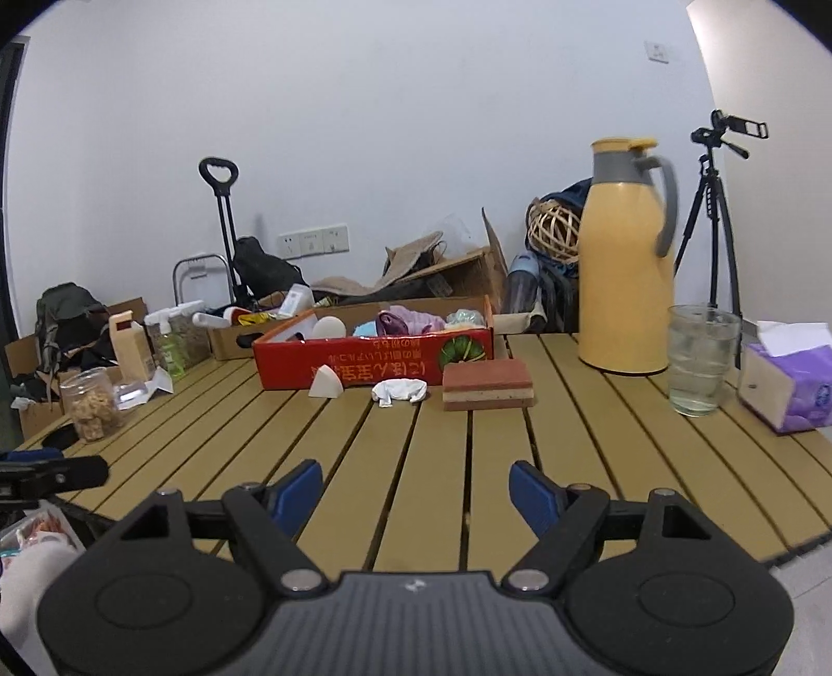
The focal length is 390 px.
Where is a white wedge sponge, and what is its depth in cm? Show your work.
Location: (324, 388)
Endpoints: (325, 398), (327, 366)
Span in pixels = sqrt((327 - 325)**2 + (398 - 366)**2) = 32 px
True span ~ 4.1 cm
Depth = focal length * true span / span in pixels = 390 * 4.1 / 32 = 50.0 cm
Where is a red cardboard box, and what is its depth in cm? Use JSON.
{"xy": [363, 366], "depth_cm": 48.8}
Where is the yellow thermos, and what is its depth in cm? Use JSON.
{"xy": [624, 254], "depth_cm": 40.6}
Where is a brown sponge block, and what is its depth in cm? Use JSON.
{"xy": [487, 386], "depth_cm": 40.2}
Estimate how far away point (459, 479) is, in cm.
30.2
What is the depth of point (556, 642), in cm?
4.1
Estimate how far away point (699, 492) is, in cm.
23.2
